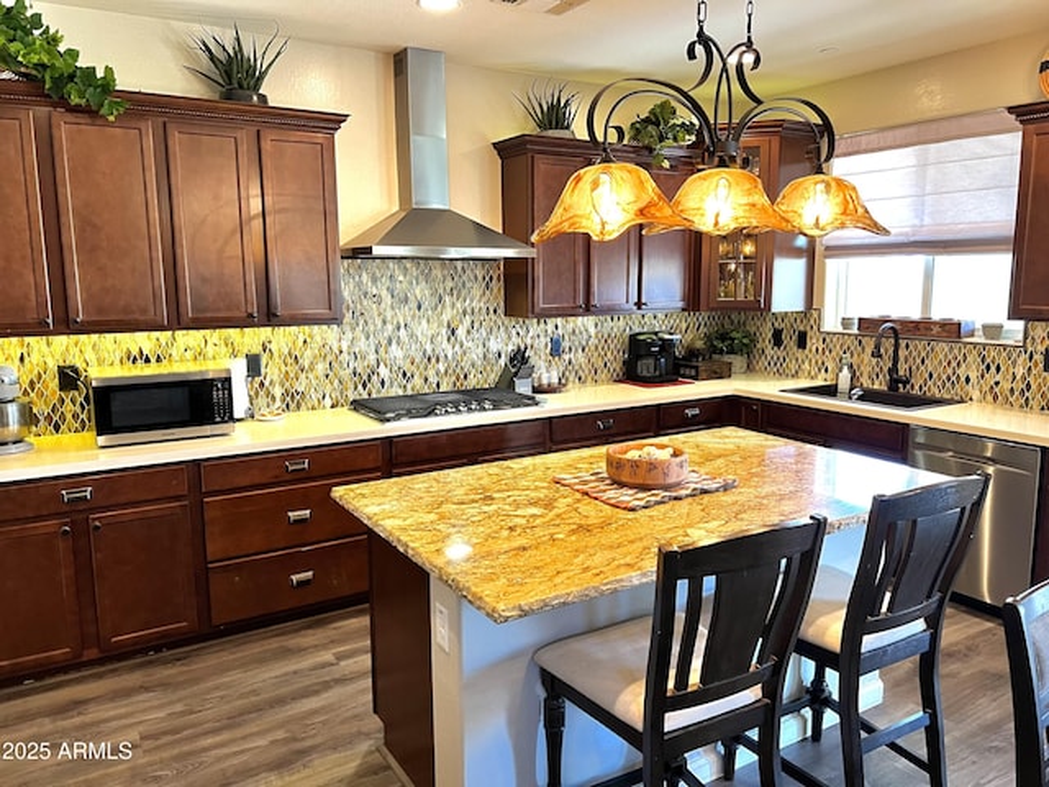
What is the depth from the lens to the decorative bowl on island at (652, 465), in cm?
259.8
